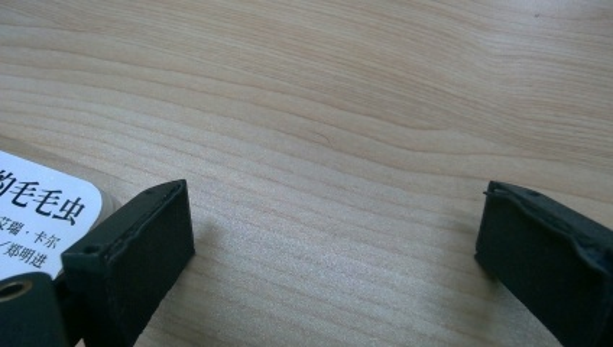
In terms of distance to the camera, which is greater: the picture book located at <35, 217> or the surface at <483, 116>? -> the surface at <483, 116>
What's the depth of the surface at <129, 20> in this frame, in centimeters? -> 14.7 cm
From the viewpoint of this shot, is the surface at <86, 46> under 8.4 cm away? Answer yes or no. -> no
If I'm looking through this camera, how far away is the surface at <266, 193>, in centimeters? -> 10.6 cm
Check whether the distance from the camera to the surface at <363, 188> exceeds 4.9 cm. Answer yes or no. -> yes
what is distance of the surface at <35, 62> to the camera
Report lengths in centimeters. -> 13.5 cm
